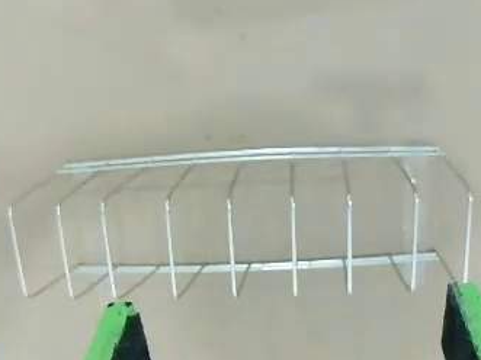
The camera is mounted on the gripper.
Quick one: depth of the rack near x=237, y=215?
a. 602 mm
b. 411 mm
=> b.
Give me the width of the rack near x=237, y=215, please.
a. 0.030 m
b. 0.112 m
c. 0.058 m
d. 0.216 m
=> b.
